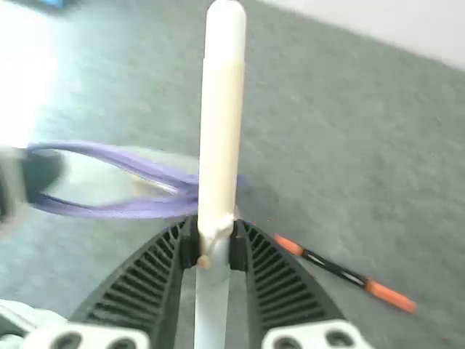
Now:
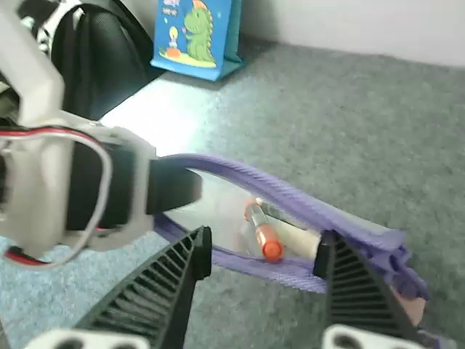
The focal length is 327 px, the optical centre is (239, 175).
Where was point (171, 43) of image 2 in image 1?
out of view
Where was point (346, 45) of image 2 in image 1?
out of view
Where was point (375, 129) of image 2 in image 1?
hidden
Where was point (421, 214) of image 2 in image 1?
[253, 148]
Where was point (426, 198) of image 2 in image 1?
[257, 135]
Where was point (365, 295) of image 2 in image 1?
on the gripper
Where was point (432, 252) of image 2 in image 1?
[259, 177]
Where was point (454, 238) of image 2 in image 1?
[274, 165]
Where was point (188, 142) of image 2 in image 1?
[38, 81]
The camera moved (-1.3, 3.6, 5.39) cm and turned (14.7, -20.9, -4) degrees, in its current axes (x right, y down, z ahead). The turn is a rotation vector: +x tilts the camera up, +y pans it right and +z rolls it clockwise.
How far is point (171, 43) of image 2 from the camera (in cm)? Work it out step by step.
In image 1: out of view, so can't triangulate
Estimated depth ≈ 65.8 cm
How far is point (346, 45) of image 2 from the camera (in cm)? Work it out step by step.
In image 1: out of view, so can't triangulate
Estimated depth ≈ 52.5 cm
